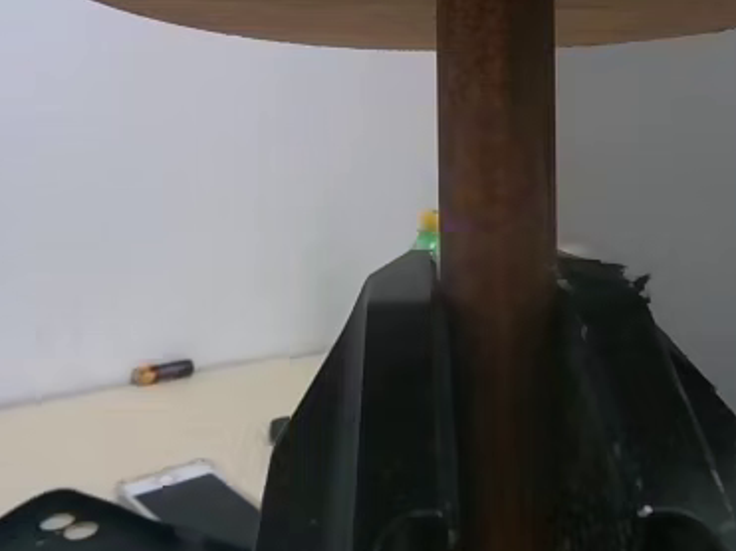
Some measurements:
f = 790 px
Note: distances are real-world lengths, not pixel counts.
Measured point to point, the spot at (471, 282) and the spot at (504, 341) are 7 millimetres apart.
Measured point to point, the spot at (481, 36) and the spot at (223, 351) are 647 millimetres apart.
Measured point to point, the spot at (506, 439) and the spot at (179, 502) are 410 millimetres apart.
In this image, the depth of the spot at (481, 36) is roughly 79 millimetres.
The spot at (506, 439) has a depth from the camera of 78 millimetres.
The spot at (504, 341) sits 78 millimetres from the camera.
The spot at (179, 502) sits 456 millimetres from the camera.
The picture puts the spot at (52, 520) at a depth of 429 millimetres.
